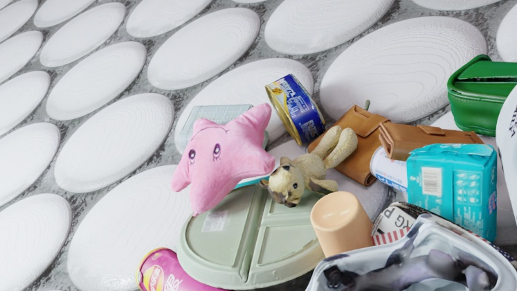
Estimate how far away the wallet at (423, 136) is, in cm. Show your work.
Endpoints: (379, 132), (483, 143)
True span: about 13.4 cm
Span in pixels = sqrt((483 - 379)^2 + (143 - 132)^2) = 105 px
Focal length: about 640 px
Depth = focal length * true span / span in pixels = 640 * 13.4 / 105 = 81.7 cm
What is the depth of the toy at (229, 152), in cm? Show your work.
Endpoints: (170, 184), (267, 125)
True span: about 16.0 cm
Span in pixels = sqrt((267 - 170)^2 + (184 - 125)^2) = 114 px
Depth = focal length * true span / span in pixels = 640 * 16.0 / 114 = 89.8 cm
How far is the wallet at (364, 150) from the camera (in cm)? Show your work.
Endpoints: (311, 143), (375, 181)
True span: about 10.9 cm
Span in pixels = sqrt((375 - 311)^2 + (181 - 143)^2) = 74 px
Depth = focal length * true span / span in pixels = 640 * 10.9 / 74 = 94.3 cm
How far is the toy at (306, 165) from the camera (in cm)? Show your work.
Endpoints: (268, 191), (357, 137)
True span: about 14.4 cm
Span in pixels = sqrt((357 - 268)^2 + (191 - 137)^2) = 104 px
Depth = focal length * true span / span in pixels = 640 * 14.4 / 104 = 88.6 cm
